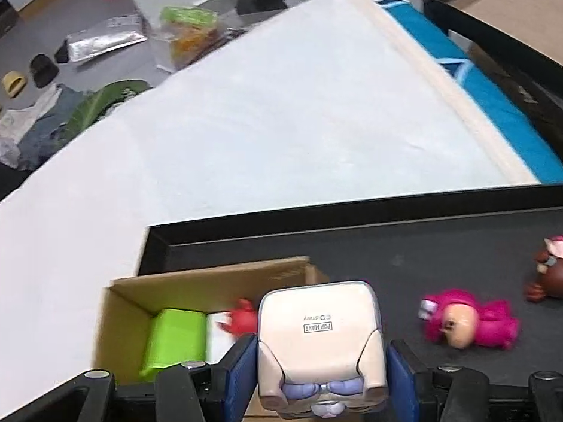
If the pink figurine at 470,323 were slid to the tray at 401,251, which way would it move in the image, down or up?
A. up
B. down
A
To get to the brown figurine at 560,269, what vertical direction in the photo does the cream figurine at 320,344 need to move in?
A. down
B. up
B
Judging by the photo, is the tray at 401,251 more to the left or more to the right than the brown figurine at 560,269?
A. left
B. right
A
Seen from the camera, does the cream figurine at 320,344 appear farther or closer than the tray at 401,251?
A. farther
B. closer
B
I'm trying to figure out the layout here. Is the cream figurine at 320,344 on the left or the right of the pink figurine at 470,323 in the photo?
A. right
B. left
B
Is the cream figurine at 320,344 under 6.6 centimeters wide?
A. Yes
B. No
A
versus the cream figurine at 320,344, is the brown figurine at 560,269 farther or closer in camera depth?
A. farther
B. closer
A
